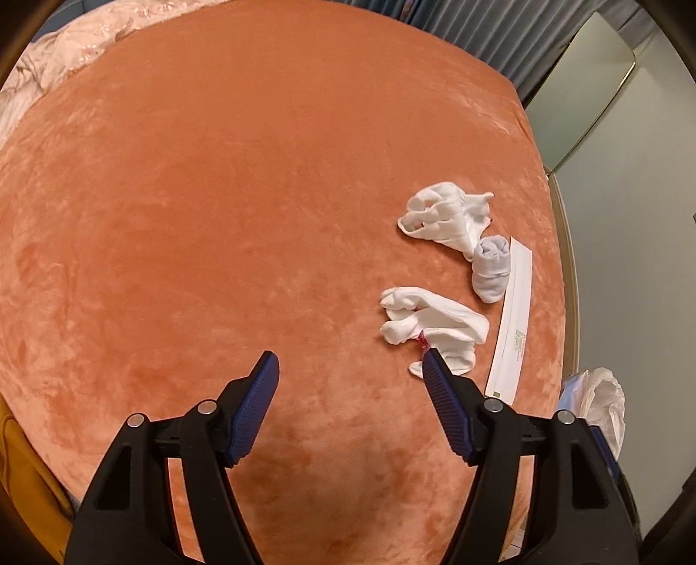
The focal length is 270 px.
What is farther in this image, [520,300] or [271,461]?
[520,300]

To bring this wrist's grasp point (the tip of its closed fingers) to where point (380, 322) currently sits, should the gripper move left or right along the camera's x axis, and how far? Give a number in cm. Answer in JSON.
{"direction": "right", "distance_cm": 2.7}

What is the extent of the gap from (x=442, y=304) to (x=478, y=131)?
17.06 inches

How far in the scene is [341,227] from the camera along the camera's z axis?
25.7 centimetres

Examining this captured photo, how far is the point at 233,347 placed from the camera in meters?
0.19

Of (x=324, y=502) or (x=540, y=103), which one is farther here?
(x=540, y=103)

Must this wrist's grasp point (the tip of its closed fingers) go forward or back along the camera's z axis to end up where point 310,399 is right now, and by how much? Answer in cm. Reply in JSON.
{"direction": "forward", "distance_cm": 6.0}

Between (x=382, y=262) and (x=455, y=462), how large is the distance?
0.21 m

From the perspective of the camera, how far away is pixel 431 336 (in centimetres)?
20.7

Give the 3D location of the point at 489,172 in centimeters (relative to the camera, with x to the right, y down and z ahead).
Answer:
(23.1, -18.1, 37.4)

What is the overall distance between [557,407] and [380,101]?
1.790 feet

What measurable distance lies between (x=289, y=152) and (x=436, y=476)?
0.37 m

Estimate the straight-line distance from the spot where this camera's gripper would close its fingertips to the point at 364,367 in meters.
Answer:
0.09

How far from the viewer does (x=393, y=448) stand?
190 millimetres

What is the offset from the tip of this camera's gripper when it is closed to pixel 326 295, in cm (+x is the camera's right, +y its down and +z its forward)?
(-1.9, -2.4, 9.7)

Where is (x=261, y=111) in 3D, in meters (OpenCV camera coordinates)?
(-0.120, -0.233, 0.299)

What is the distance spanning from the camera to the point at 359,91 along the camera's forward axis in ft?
1.23

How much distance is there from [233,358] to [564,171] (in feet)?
7.18

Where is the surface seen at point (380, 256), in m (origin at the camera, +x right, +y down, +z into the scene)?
(0.030, -0.025, 0.257)

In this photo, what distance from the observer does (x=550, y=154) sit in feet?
4.63

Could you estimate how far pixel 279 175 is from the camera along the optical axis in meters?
0.26

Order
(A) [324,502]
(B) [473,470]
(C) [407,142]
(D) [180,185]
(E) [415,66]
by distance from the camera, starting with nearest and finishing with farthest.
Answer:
(A) [324,502], (B) [473,470], (D) [180,185], (C) [407,142], (E) [415,66]

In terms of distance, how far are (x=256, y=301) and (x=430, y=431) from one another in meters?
0.19

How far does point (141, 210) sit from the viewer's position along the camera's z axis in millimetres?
206

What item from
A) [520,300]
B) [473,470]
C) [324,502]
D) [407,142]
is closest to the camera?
[324,502]

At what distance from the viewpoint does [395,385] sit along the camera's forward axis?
21.2 centimetres

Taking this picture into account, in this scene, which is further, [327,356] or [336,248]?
[336,248]
